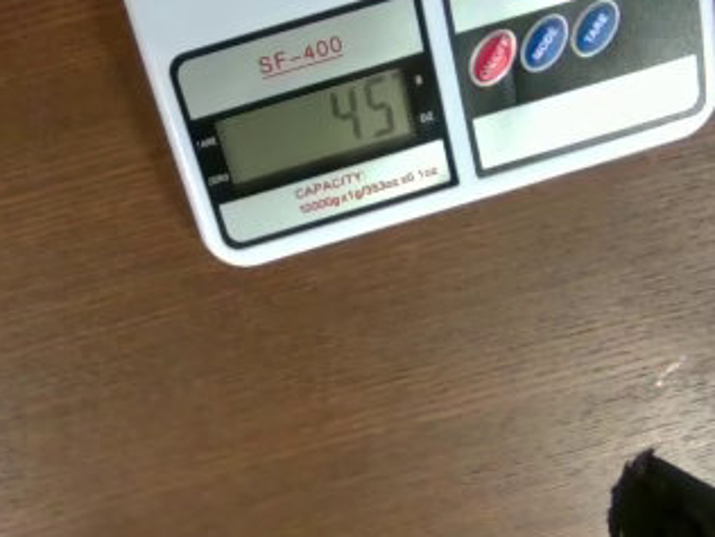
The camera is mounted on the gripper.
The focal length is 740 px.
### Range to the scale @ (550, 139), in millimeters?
Around 211 millimeters

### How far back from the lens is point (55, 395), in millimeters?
Around 224 millimeters

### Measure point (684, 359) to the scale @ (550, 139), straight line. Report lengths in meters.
Around 0.093 meters

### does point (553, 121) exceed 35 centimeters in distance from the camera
No

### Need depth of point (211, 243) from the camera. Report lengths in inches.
Around 8.0 inches

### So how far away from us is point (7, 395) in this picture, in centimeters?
Around 22.2 centimeters

